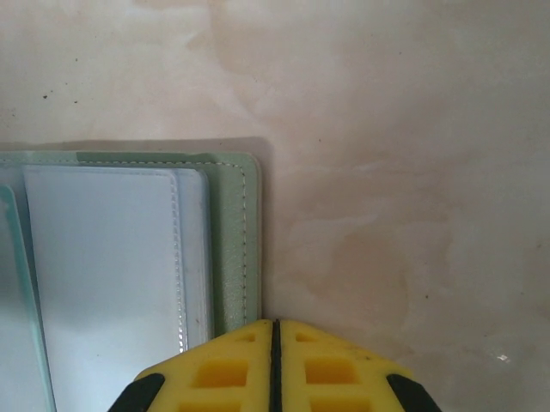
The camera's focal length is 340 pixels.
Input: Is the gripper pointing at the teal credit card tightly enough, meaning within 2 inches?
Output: no
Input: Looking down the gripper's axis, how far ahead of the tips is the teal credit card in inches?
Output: Something like 0.5 inches.
